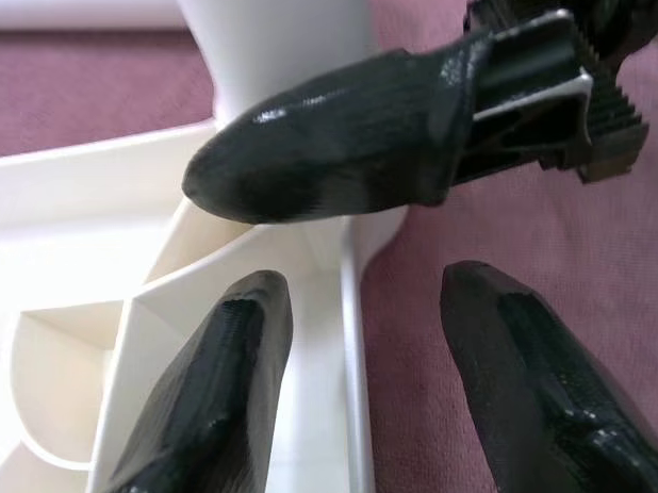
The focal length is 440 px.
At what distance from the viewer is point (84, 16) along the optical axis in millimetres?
209

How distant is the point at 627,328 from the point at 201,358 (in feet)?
0.363

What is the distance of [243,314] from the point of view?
73 millimetres

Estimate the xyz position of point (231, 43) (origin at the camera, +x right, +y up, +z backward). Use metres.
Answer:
(-0.021, 0.045, -0.095)

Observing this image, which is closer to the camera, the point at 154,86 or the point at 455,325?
the point at 455,325

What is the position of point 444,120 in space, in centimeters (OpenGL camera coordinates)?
(1.8, 2.0, -6.8)

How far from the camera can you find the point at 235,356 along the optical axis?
0.064m

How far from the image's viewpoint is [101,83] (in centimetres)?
21.7

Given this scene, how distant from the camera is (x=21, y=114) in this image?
216 millimetres

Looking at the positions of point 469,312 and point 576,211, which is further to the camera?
point 576,211

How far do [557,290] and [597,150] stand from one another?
0.183ft

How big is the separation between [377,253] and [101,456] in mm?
92

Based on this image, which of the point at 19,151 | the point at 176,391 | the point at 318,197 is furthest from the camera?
the point at 19,151

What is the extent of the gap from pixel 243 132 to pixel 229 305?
0.033 m

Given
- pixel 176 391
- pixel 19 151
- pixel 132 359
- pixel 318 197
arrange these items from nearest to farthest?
1. pixel 176 391
2. pixel 318 197
3. pixel 132 359
4. pixel 19 151

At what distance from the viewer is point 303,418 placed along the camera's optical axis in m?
0.134

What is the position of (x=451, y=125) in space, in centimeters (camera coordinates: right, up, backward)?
(1.9, 1.9, -6.8)

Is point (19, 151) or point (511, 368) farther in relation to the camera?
point (19, 151)

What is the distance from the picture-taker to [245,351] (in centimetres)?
6.5

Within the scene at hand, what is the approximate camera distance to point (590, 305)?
0.119 meters

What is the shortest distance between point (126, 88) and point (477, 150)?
19.4cm

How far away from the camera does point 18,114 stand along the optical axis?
0.711ft

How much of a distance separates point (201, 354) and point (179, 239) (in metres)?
0.076
